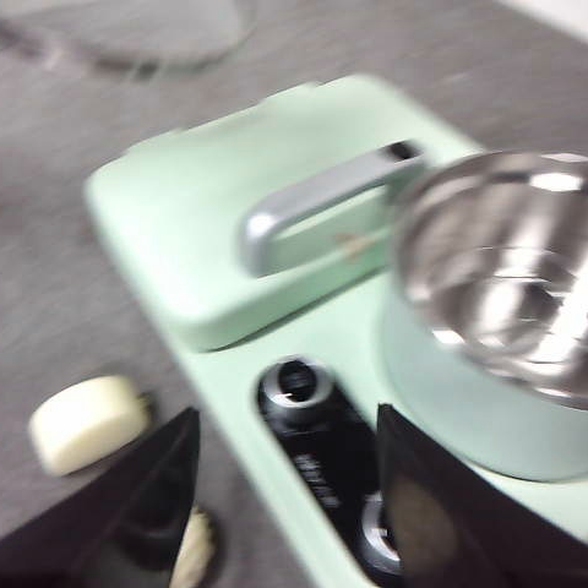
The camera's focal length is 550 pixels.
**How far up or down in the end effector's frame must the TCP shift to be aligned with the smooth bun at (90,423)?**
down by 11 centimeters

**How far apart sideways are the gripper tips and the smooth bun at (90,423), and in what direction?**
left by 11 centimeters

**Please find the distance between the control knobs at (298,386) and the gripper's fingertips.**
17 centimeters

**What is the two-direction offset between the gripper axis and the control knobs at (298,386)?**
right by 1 centimeter and down by 8 centimeters

